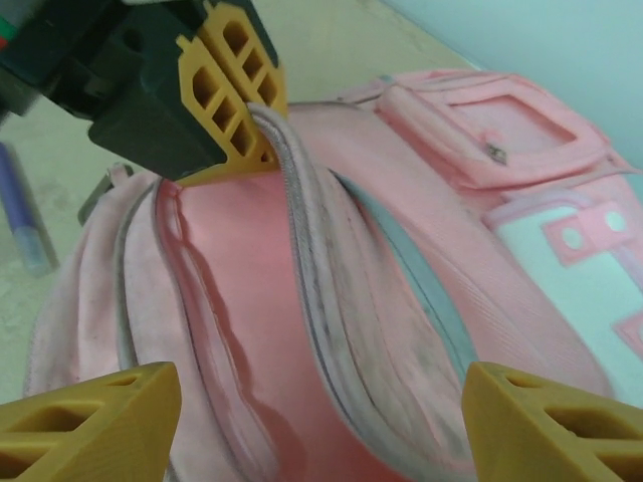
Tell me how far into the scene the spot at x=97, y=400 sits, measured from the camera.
roughly 73 millimeters

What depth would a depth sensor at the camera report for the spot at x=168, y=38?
roughly 98 millimeters

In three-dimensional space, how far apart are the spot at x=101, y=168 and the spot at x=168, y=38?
roughly 270 millimeters

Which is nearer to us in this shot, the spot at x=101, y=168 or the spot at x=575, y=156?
the spot at x=575, y=156

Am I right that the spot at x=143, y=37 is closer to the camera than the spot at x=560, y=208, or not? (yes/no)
yes

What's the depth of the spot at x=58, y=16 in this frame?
roughly 85 millimeters

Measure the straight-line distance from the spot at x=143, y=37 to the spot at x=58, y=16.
roughly 17 millimeters

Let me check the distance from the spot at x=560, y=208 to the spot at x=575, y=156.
roughly 54 millimeters

